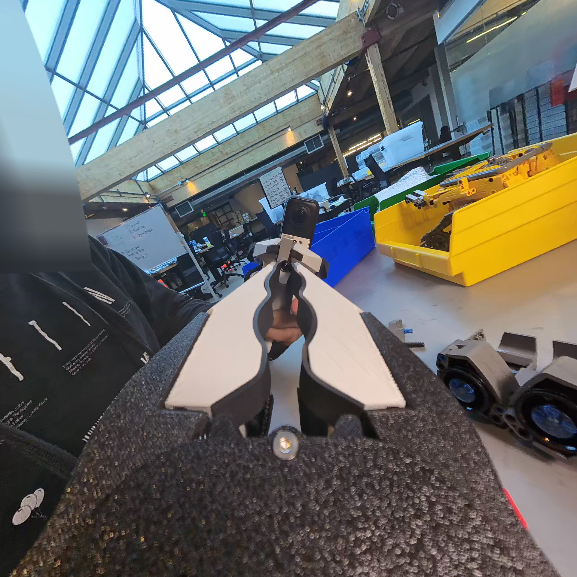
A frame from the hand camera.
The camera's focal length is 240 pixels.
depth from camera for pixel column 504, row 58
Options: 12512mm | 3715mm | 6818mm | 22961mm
3715mm
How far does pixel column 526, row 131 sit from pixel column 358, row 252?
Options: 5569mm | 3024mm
5569mm
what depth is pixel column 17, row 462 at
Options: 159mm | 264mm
159mm
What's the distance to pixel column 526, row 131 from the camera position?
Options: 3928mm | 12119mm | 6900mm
3928mm
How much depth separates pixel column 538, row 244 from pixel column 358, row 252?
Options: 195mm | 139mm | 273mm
273mm
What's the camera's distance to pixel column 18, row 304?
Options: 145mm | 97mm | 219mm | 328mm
219mm
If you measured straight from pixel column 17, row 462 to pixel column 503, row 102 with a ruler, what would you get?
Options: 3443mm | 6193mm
6193mm
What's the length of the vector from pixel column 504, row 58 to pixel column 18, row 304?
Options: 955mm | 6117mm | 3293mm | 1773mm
6117mm
